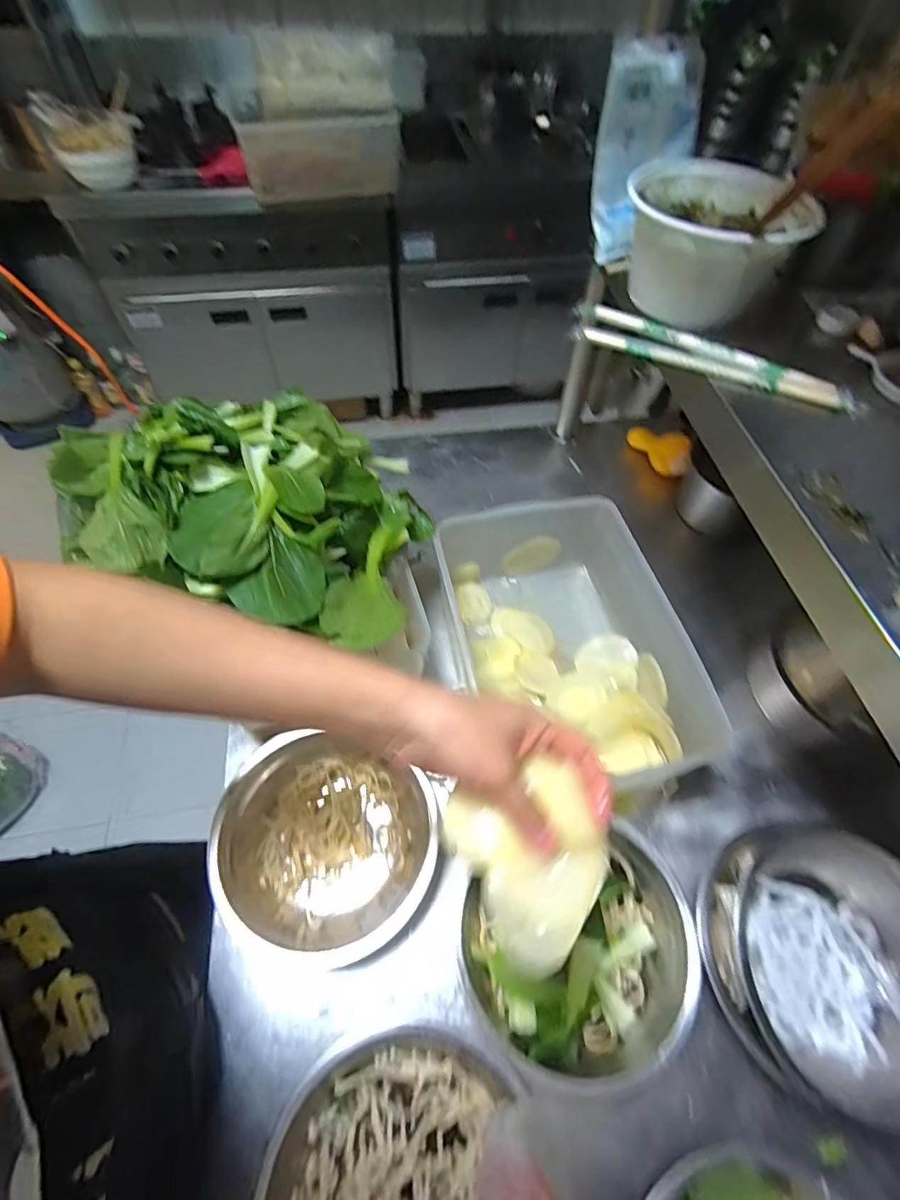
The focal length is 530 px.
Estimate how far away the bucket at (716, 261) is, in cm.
48.6
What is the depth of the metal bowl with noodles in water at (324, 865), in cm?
48.7
